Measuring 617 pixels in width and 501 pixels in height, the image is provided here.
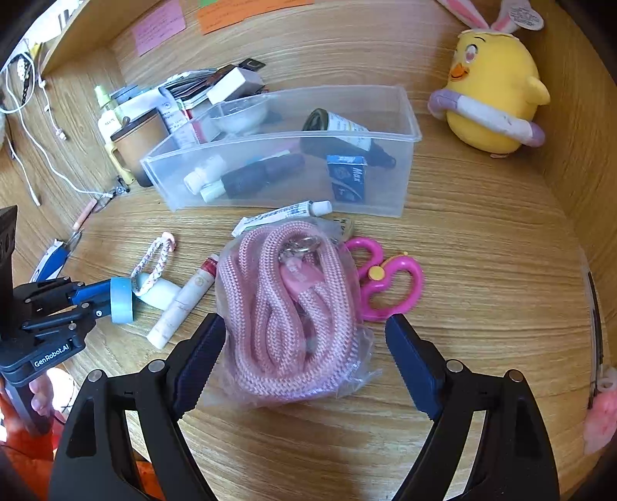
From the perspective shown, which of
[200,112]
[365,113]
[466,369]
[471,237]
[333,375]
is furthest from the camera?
[200,112]

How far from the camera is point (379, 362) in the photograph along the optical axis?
0.380 feet

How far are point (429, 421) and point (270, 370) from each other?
87mm

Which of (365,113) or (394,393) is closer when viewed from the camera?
(394,393)

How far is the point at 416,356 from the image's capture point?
74mm

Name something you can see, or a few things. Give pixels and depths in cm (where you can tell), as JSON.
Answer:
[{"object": "clear bin", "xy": [409, 127]}, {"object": "bagged pink rope", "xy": [285, 308]}, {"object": "yellow plush chick", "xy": [494, 96]}, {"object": "white ointment tube", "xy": [285, 212], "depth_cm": 17.0}, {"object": "ring", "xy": [122, 301]}, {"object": "white stick", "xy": [185, 301], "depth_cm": 15.1}]

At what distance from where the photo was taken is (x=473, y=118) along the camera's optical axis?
16.4 cm

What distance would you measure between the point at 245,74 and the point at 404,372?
409 millimetres

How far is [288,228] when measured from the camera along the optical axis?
0.131 metres

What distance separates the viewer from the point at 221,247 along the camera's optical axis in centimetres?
19.5

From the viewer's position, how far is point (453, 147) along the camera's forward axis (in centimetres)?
23.8

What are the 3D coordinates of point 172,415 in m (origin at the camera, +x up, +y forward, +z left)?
(-0.047, 0.050, 0.039)

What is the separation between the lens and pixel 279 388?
91mm

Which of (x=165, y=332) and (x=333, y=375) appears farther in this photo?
(x=165, y=332)

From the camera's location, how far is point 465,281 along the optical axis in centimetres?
13.3

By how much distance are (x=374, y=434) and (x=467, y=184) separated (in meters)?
0.230

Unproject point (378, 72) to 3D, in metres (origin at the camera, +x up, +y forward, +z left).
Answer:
(0.291, 0.281, -0.119)

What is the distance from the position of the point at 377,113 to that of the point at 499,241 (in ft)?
0.655
